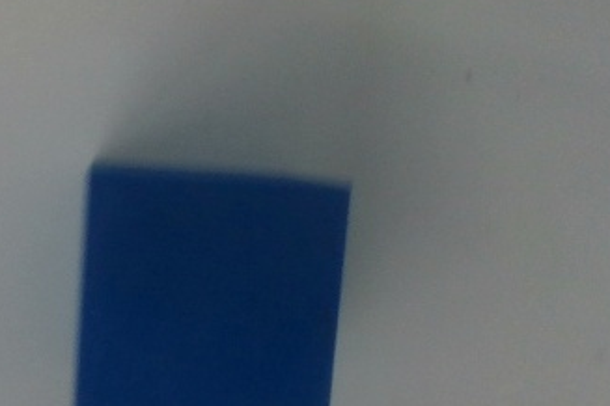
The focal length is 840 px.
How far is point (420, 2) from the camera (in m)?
0.206
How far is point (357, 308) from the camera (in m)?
0.216
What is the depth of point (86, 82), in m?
0.199
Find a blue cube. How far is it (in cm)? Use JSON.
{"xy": [211, 304], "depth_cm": 15.9}
